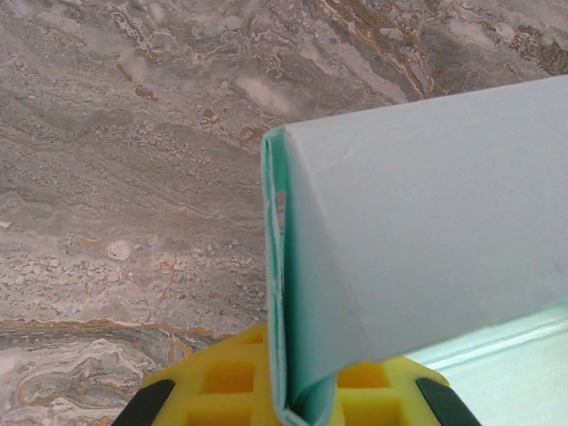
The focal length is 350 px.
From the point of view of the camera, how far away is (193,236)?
185 mm

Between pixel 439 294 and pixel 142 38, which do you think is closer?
pixel 439 294

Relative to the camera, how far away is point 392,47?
22.3 cm

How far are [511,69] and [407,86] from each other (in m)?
0.090

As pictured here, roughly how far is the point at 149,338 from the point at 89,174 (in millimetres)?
88

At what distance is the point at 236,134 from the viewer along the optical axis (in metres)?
0.194

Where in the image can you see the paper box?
(302, 294)

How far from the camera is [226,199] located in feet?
0.625

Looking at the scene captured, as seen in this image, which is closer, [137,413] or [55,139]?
[137,413]

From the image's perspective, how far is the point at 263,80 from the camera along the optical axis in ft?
0.653

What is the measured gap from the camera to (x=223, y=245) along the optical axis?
0.620ft

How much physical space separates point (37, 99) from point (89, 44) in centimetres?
3.8

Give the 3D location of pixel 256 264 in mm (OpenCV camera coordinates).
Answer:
(-18, 28, 193)

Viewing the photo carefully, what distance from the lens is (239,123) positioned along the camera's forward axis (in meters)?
0.194

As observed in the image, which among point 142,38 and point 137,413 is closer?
point 137,413

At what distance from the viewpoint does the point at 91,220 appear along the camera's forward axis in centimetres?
17.2

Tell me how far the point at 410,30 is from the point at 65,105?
0.210 m

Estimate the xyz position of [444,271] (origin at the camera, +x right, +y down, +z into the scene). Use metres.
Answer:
(0.031, 0.012, 0.070)
